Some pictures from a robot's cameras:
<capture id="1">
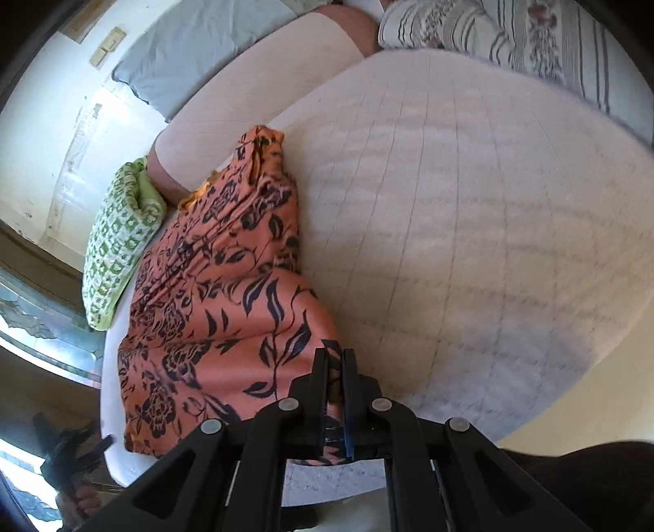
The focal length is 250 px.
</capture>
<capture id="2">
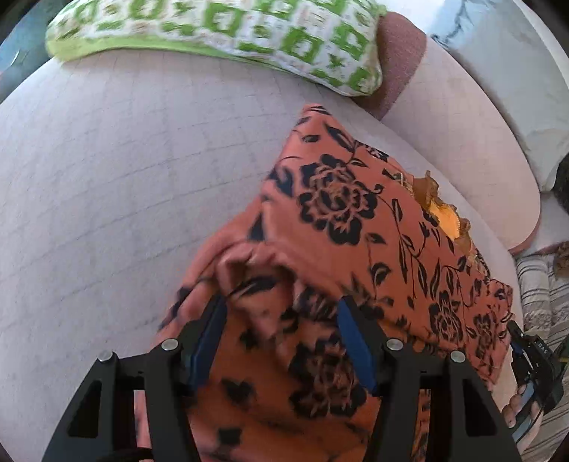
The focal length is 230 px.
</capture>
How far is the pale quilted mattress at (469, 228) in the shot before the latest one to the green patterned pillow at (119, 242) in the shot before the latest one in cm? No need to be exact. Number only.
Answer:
81
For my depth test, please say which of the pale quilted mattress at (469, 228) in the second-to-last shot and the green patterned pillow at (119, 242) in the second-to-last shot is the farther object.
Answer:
green patterned pillow
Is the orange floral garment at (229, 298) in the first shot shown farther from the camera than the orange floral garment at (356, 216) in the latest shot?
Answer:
Yes.
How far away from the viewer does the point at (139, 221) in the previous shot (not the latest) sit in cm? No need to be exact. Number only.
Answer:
53
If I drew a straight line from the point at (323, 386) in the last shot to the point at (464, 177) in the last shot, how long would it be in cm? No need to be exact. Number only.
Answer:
49
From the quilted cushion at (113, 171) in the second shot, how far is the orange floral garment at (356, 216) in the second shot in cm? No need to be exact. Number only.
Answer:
18
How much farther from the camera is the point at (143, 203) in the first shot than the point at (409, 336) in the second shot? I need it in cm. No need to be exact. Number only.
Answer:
42
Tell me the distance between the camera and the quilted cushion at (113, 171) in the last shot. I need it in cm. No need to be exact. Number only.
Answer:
13
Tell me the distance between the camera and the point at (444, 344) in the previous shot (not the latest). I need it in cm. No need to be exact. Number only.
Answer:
13
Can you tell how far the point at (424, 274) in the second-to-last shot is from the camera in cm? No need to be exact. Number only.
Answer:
16
